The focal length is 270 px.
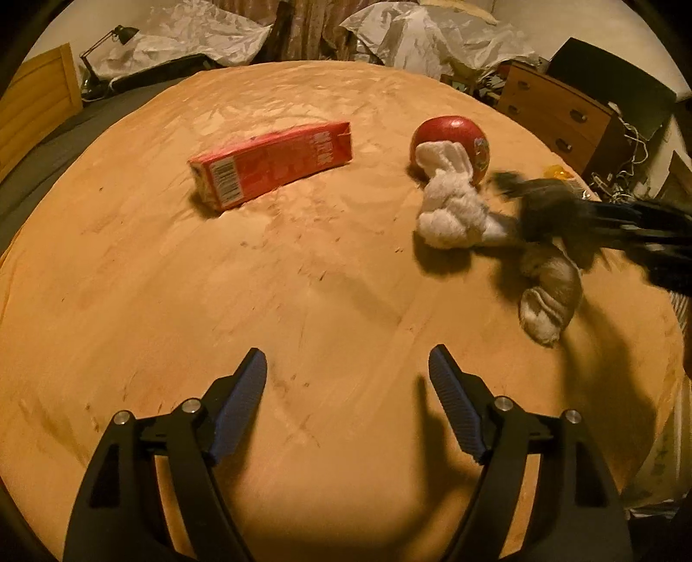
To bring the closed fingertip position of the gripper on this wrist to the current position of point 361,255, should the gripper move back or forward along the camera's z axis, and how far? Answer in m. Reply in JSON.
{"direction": "forward", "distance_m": 0.027}

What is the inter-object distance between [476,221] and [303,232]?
107 mm

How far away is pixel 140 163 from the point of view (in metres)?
0.213

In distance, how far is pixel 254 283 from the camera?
136 millimetres

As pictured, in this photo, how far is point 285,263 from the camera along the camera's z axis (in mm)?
147

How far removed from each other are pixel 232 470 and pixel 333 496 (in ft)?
0.138

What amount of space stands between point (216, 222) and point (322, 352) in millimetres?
114

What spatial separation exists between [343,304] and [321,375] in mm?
40

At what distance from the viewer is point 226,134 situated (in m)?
0.259

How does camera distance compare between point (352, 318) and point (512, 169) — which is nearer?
point (352, 318)

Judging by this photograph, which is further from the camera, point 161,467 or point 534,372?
point 534,372

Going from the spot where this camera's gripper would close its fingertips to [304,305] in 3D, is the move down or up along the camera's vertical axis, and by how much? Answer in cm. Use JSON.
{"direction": "up", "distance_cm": 2.5}

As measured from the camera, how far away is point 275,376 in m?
0.109

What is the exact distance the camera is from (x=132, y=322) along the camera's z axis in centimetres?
10.9

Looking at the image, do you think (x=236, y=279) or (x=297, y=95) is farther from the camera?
(x=297, y=95)

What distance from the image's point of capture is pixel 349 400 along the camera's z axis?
0.107 metres

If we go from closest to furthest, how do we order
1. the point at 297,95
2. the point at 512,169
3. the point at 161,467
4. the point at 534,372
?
the point at 161,467 → the point at 534,372 → the point at 512,169 → the point at 297,95

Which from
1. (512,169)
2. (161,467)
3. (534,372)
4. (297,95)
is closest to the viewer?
(161,467)

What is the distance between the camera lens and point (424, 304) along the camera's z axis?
14.3 centimetres

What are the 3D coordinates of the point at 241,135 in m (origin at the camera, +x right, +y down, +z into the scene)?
(-0.125, -0.176, 0.257)

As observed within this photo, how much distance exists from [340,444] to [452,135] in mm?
222

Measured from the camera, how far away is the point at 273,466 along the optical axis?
0.279 feet

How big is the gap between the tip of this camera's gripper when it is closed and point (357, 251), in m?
0.062

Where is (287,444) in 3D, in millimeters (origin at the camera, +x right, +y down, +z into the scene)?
(-25, 64, 92)

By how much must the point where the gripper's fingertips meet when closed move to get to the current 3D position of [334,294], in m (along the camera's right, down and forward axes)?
(-0.007, -0.030, 0.008)

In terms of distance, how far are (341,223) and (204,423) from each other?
0.141 metres

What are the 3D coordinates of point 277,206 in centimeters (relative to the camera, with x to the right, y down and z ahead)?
(-4.9, -5.5, 17.4)
